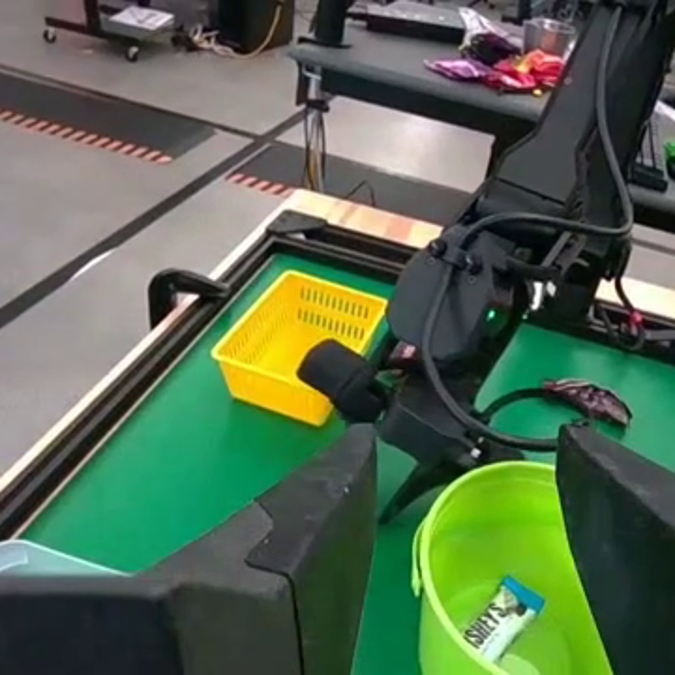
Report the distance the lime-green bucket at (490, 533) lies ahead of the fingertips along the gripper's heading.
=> 25.0cm from the fingertips.
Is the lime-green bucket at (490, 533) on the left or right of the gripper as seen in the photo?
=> Right, I think.
